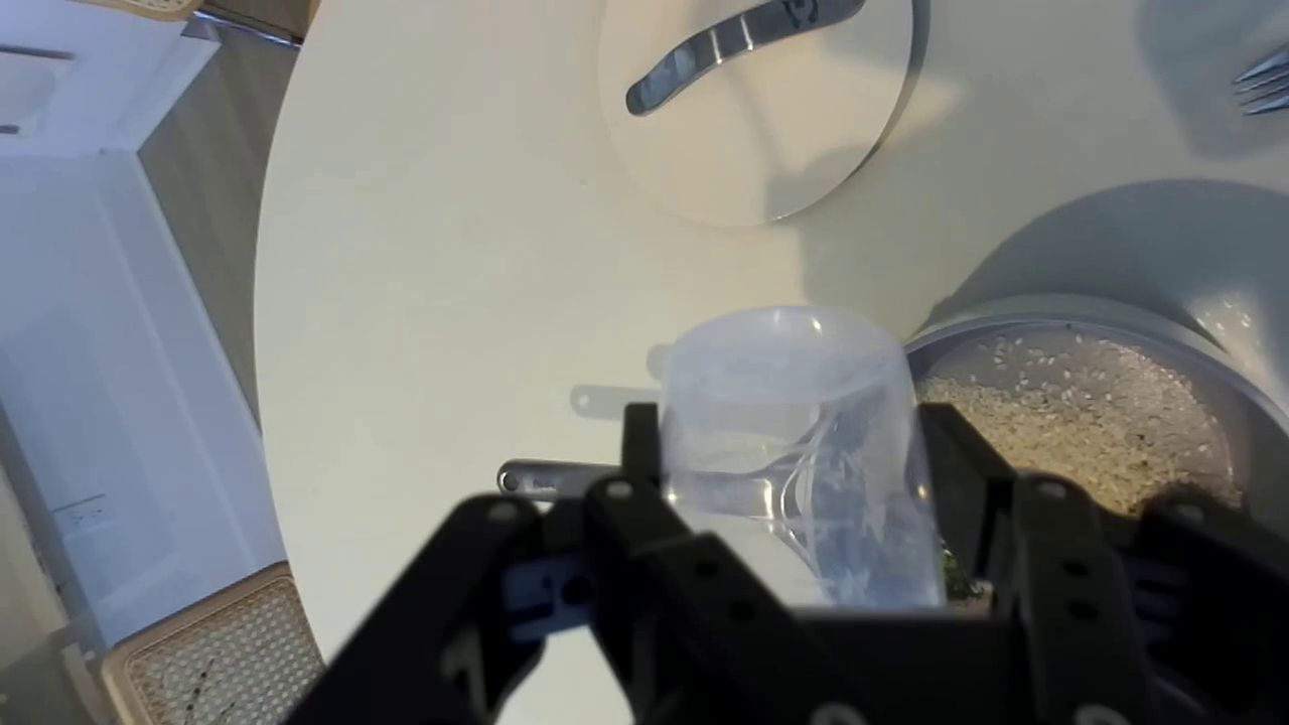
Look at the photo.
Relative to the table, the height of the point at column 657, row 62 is 15mm.
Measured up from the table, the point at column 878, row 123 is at 15mm.
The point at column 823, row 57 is 17mm above the table.
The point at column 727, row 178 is 16mm above the table.
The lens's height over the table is 451mm.
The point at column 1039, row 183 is 0mm above the table.
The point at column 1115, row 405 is 18mm above the table.
